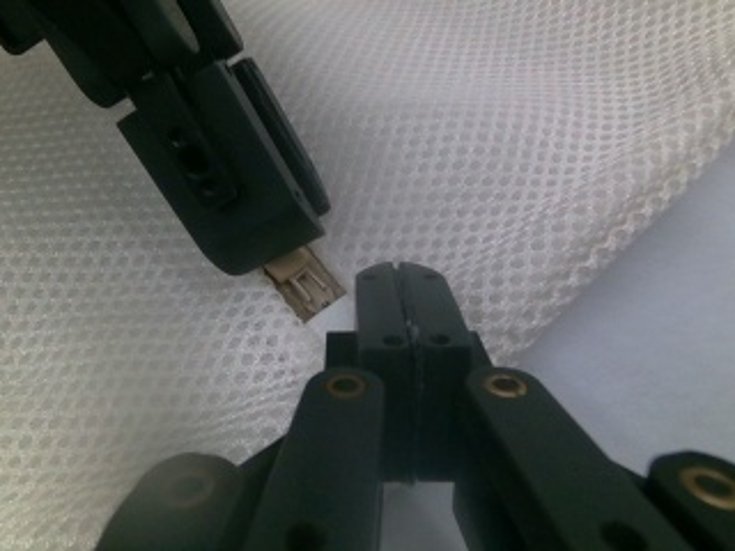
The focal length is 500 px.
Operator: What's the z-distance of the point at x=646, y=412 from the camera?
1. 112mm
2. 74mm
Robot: 1
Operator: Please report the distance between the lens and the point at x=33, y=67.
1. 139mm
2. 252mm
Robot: 1
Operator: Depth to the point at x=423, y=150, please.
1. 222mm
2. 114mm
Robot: 2
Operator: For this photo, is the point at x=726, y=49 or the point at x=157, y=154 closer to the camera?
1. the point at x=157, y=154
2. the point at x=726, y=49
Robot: 1
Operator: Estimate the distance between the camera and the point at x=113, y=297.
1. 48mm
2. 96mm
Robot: 2
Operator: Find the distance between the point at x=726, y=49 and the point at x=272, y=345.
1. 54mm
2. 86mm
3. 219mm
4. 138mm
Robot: 4
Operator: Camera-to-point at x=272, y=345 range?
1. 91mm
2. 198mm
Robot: 1
